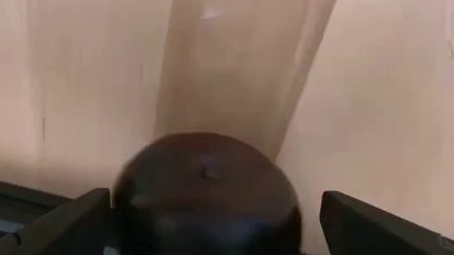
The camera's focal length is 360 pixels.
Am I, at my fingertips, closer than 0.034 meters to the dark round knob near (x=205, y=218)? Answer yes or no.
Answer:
yes
